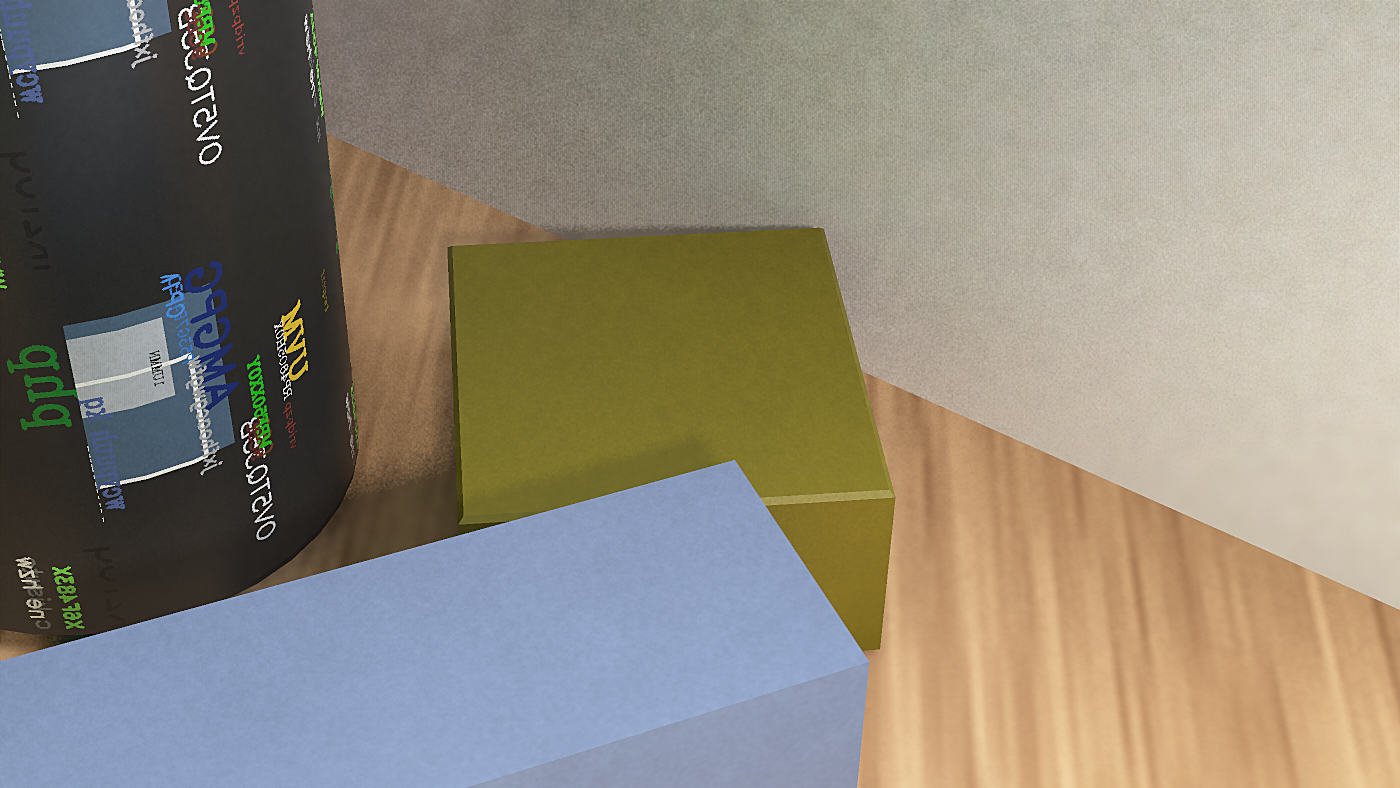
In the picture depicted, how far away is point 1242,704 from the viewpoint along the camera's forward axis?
0.272 meters

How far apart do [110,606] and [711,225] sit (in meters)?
0.105

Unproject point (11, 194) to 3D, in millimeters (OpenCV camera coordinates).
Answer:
(-72, -21, 230)

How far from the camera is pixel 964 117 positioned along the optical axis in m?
0.285

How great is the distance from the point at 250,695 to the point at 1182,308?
13.1 centimetres

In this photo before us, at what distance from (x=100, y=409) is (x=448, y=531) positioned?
57 mm

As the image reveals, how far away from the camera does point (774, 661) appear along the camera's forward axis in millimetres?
217

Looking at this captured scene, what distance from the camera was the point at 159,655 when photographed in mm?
216

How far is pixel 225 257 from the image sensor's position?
0.248 meters

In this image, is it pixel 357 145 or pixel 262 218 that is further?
pixel 357 145

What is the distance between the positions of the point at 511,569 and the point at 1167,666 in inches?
3.72

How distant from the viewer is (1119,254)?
0.924 ft

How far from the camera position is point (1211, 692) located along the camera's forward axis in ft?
0.896

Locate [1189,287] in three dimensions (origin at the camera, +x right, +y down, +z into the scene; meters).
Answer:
(0.062, -0.013, 0.278)

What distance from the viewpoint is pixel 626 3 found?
0.310 metres

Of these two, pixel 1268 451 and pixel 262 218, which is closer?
pixel 262 218

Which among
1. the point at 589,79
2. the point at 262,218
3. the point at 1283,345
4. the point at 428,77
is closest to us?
the point at 262,218

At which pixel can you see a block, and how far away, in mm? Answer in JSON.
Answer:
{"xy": [672, 388], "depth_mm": 274}
